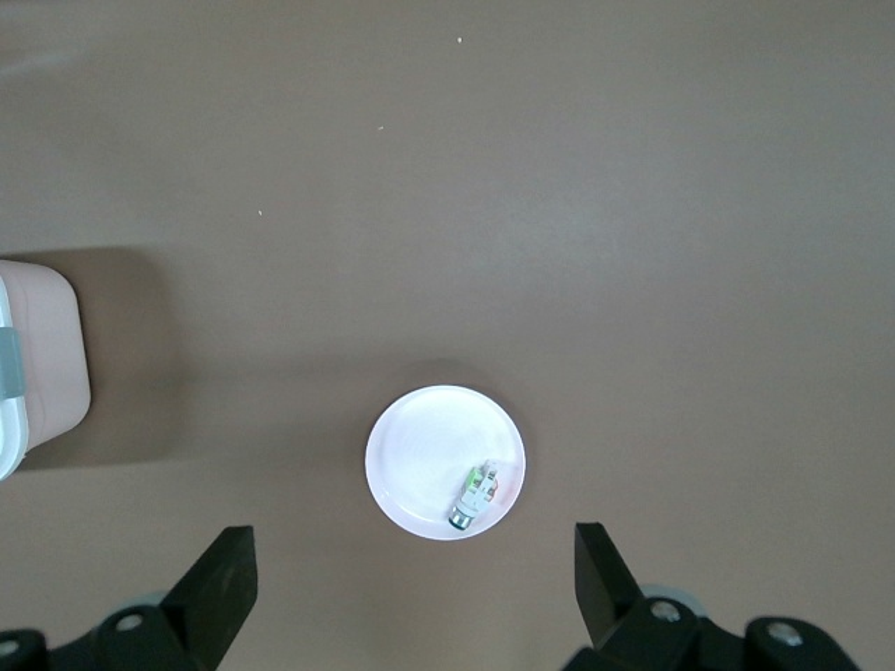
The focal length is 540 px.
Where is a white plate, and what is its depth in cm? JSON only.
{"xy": [439, 432], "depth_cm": 63.3}
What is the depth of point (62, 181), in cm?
61.3
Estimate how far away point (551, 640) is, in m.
0.66
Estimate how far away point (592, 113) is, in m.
0.59
